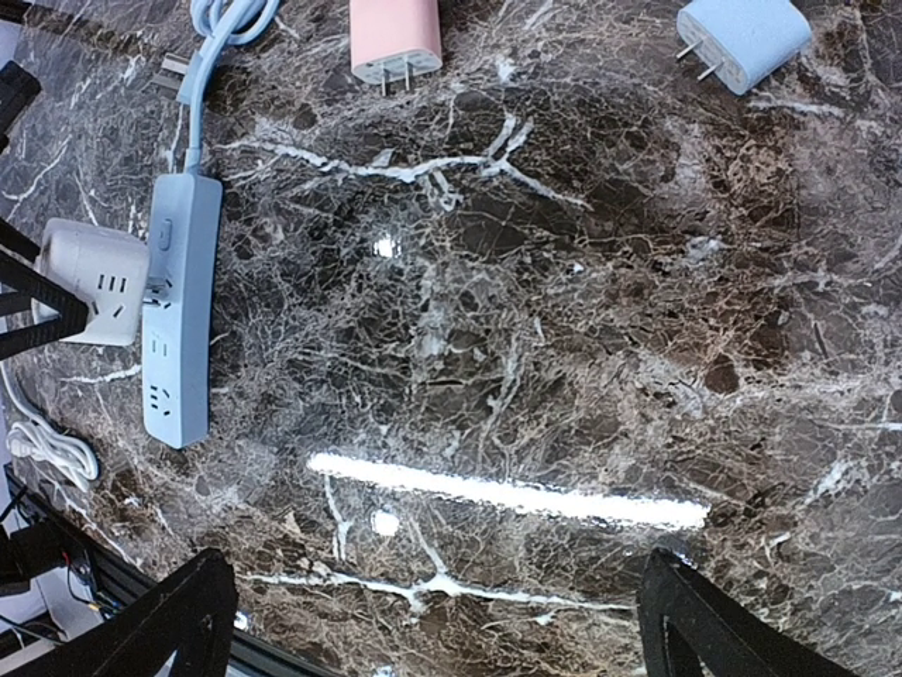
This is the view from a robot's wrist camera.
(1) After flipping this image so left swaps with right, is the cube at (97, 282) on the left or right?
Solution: right
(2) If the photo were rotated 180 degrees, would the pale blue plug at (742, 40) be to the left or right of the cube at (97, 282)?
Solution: left
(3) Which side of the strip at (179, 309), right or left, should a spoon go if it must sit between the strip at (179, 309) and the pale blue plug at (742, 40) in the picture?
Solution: right
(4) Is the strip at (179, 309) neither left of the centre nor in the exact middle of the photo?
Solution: no
